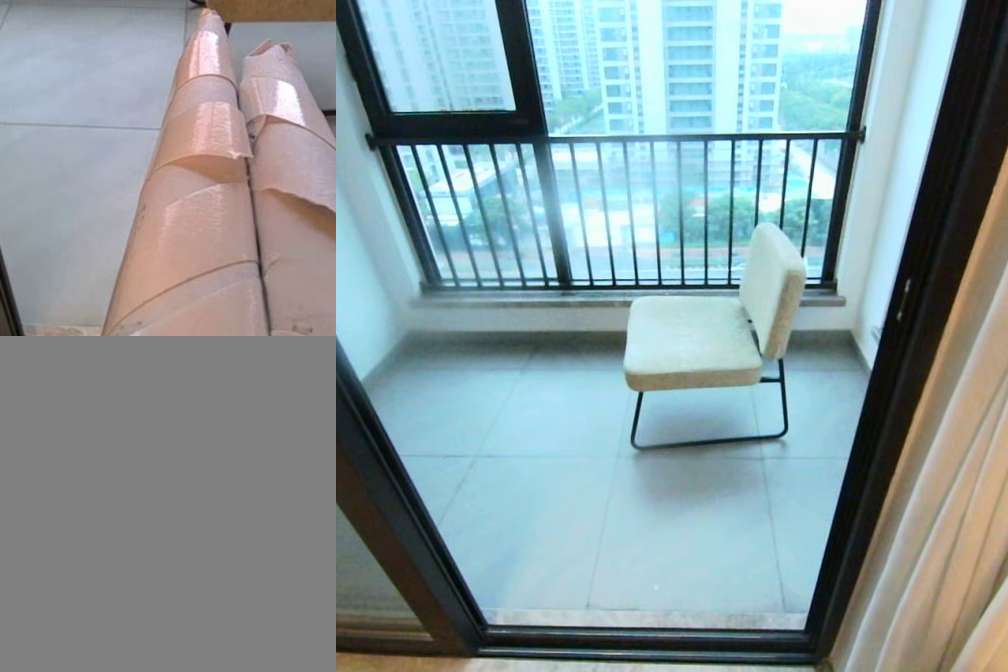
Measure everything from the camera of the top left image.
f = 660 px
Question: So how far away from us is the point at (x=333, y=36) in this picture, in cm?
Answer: Depth: 206 cm.

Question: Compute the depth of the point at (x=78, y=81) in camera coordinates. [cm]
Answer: It's roughly 185 cm from the lens.

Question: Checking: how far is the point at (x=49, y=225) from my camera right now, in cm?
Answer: Somewhere near 152 cm.

